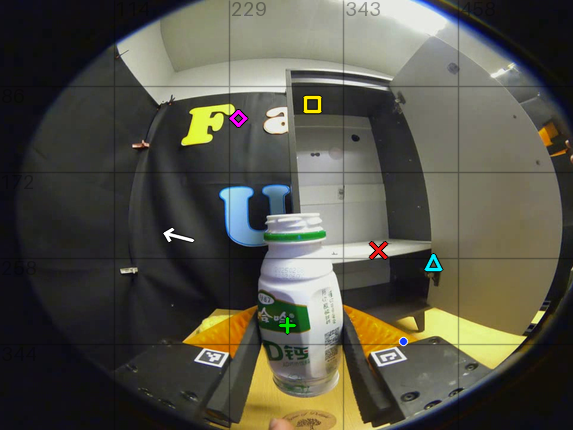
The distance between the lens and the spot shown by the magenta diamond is 91.4 centimetres.
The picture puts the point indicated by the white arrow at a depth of 80.0 centimetres.
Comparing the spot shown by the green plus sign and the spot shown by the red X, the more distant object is the spot shown by the red X.
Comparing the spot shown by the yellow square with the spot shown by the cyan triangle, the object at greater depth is the spot shown by the yellow square.
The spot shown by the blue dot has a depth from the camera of 6.4 centimetres.
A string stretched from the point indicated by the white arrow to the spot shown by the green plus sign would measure 92.8 centimetres.
